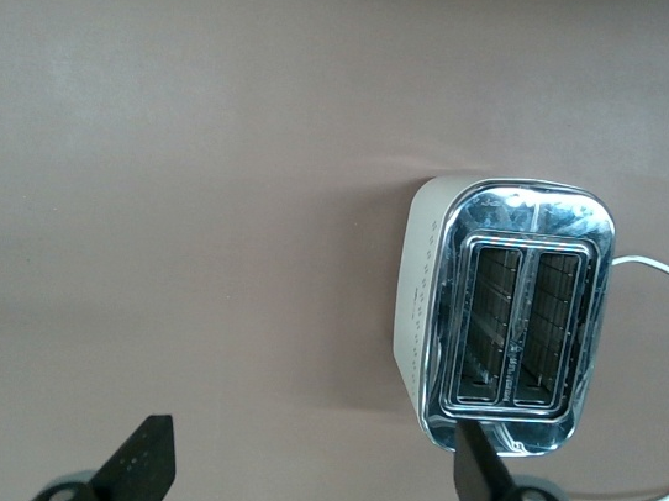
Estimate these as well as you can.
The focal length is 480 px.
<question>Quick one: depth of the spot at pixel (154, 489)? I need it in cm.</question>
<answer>13.9</answer>
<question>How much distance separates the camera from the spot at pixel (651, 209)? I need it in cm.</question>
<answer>57.1</answer>
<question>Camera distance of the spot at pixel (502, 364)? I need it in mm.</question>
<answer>424</answer>
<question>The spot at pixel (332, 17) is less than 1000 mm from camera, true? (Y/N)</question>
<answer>Y.</answer>
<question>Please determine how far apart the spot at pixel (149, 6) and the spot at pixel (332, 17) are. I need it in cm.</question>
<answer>19.5</answer>
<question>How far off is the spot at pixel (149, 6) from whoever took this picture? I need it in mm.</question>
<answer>514</answer>
